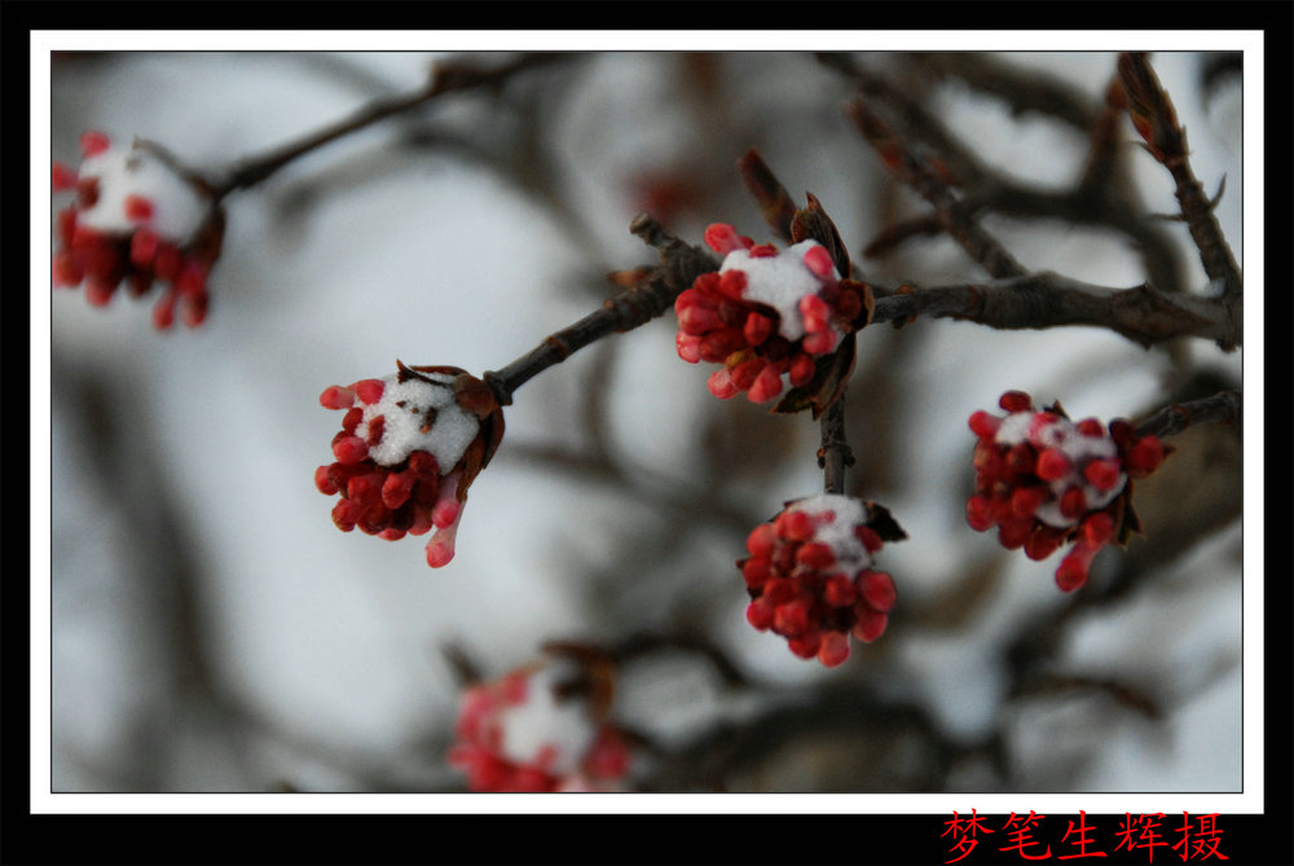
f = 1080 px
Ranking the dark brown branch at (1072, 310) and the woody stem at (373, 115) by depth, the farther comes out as the woody stem.
